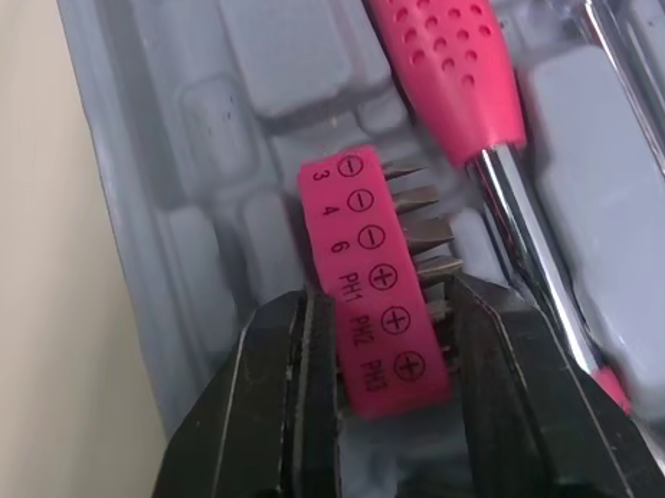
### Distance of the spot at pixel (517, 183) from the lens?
4.1 in.

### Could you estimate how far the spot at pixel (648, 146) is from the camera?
4.0 in.

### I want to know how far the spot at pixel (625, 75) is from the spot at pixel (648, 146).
0.6 in.

